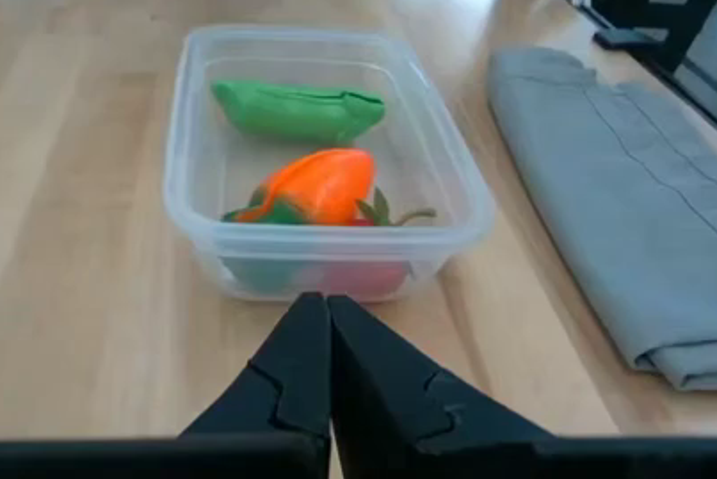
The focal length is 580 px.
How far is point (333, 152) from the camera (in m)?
0.26
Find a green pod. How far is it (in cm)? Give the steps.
Pixel: (301, 109)
Edge pixels: (221, 107), (378, 122)
Size in the image = √((378 - 221)² + (122 - 107)²) = 158 px
Actual size ≈ 8.6 cm
Distance from the camera = focal length × actual size / size in the image = 580 × 8.6 / 158 = 31.6 cm
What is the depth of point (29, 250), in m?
0.25
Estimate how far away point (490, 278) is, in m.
0.25
